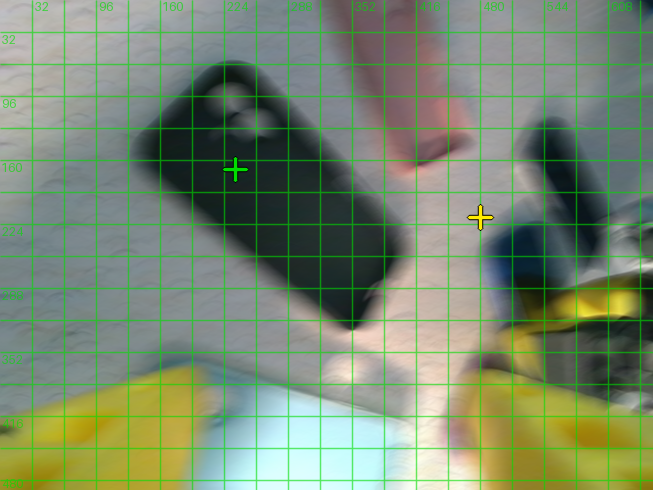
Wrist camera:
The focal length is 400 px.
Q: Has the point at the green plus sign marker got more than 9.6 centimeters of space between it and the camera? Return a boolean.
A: true
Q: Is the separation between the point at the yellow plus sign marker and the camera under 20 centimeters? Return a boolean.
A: false
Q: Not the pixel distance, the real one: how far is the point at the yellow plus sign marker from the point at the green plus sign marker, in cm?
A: Roughly 19.7 centimeters.
